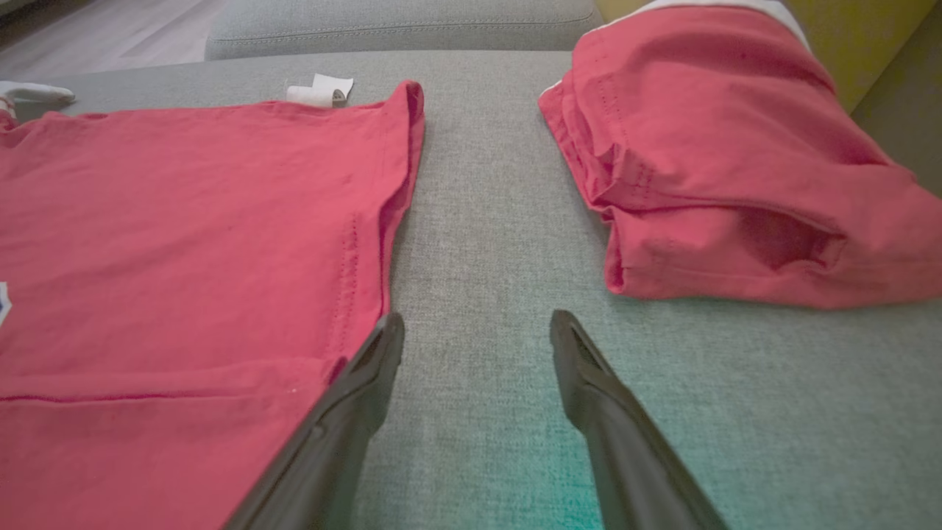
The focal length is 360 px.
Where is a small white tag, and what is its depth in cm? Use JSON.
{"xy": [319, 90], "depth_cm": 21.2}
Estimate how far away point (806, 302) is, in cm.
13.2
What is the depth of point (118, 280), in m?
0.133
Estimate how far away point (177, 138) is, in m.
0.192
